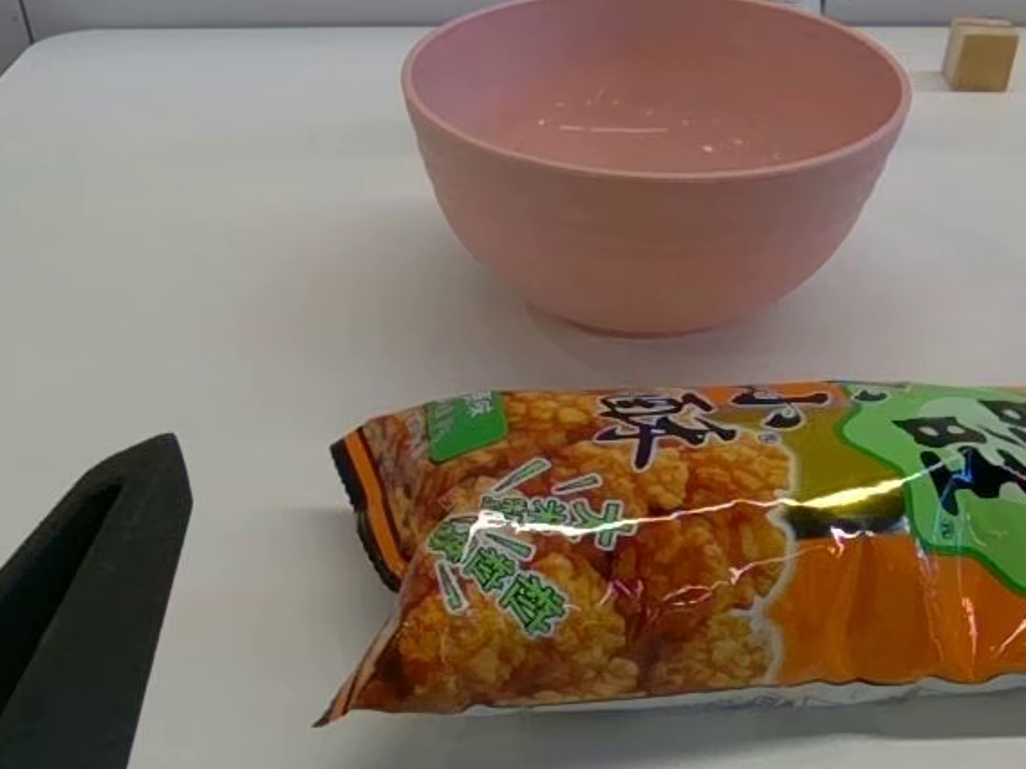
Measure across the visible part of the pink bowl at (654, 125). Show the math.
Real size ≈ 12.5 cm
Edge pixels: (425, 161), (884, 161)
Apparent size = 884 − 425 = 459 px
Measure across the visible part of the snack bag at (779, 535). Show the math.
Real size ≈ 7.2 cm
Edge pixels: (774, 384), (786, 700)
Apparent size = √((786 − 774)² + (700 − 384)²) = 316 px
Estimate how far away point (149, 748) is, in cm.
24.8
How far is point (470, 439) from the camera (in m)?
0.253
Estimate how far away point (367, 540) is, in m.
0.274
